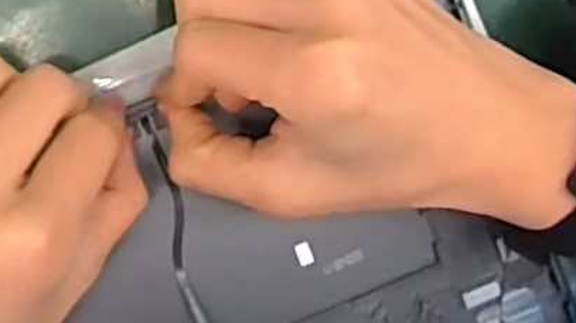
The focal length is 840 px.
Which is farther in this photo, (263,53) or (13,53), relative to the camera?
(13,53)

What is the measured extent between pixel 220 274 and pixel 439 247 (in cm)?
8.7

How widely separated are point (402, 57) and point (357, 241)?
0.327 feet

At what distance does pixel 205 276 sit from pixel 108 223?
59 millimetres

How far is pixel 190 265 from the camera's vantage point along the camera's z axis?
0.327 meters

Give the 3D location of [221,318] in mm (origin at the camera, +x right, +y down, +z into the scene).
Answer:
(-26, 61, 333)

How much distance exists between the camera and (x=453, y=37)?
0.947 ft

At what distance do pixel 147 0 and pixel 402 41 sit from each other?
0.101 m

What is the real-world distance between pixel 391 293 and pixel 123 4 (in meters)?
0.154

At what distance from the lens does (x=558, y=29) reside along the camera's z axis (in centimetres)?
34.1

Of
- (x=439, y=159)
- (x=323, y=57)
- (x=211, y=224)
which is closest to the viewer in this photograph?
(x=323, y=57)

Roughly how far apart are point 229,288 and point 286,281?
22mm

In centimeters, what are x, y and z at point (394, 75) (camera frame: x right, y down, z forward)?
(3.1, -2.6, 25.9)

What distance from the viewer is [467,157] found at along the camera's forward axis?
11.33 inches

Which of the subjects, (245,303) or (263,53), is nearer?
(263,53)

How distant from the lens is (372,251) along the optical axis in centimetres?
34.3

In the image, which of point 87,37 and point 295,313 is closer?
point 87,37

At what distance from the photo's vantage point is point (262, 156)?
0.937 feet

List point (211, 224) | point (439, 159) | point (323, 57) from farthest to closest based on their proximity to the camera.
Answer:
1. point (211, 224)
2. point (439, 159)
3. point (323, 57)

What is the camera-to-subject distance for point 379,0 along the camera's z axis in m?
0.265

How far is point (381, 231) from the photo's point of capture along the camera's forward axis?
342 mm

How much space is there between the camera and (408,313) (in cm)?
35.0

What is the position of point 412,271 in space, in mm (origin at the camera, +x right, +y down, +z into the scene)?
(47, 43, 348)
